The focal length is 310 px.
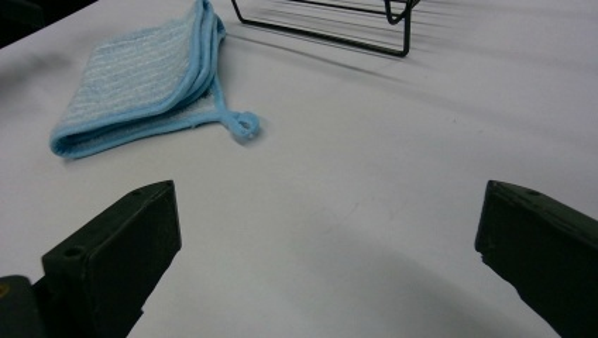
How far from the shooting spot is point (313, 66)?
0.25 meters

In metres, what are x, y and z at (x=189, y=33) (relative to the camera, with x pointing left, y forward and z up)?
(0.098, 0.276, 0.123)

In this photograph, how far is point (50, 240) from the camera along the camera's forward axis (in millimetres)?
196

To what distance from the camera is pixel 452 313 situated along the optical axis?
119mm

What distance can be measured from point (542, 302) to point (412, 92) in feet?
0.52

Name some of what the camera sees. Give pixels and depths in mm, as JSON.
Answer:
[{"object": "cloth", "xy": [136, 85], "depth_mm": 255}]

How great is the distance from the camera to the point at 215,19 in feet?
0.94

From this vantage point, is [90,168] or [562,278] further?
[90,168]

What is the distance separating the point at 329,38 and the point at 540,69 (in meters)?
0.16

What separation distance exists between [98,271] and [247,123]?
16.5 centimetres

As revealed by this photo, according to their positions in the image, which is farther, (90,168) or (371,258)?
(90,168)

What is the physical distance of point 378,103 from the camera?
20.5 cm

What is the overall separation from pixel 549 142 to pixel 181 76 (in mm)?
243

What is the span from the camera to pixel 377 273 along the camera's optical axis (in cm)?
13.6

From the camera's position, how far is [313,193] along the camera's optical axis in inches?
6.73

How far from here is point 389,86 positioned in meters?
0.21

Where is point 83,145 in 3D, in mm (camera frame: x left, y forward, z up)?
(172, 243, 18)

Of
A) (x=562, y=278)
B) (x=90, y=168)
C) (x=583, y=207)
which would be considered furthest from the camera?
(x=90, y=168)
